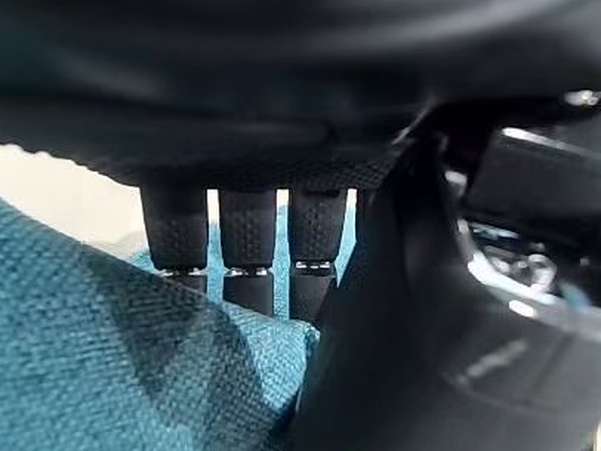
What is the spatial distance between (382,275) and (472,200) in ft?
0.056

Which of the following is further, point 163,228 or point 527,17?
point 163,228

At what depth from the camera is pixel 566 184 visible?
61mm

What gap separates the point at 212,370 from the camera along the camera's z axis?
3.19 inches

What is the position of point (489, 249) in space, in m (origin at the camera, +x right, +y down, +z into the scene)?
(0.028, 0.004, 0.066)

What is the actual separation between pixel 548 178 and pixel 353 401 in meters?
0.043

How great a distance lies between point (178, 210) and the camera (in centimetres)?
11.9

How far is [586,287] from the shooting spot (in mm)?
64

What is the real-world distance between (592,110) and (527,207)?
1.5cm

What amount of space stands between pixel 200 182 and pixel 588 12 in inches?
2.37

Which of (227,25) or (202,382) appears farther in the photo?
(202,382)

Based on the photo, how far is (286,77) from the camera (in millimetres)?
55

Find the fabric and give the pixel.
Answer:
(22, 426)

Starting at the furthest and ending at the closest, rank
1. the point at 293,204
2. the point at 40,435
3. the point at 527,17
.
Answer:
the point at 293,204 > the point at 40,435 > the point at 527,17

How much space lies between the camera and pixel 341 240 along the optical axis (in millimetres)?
136

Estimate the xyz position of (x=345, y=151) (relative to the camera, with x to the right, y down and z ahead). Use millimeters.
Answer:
(7, -12, 72)

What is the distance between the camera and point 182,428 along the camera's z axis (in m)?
0.078

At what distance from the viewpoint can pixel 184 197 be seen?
0.113 m
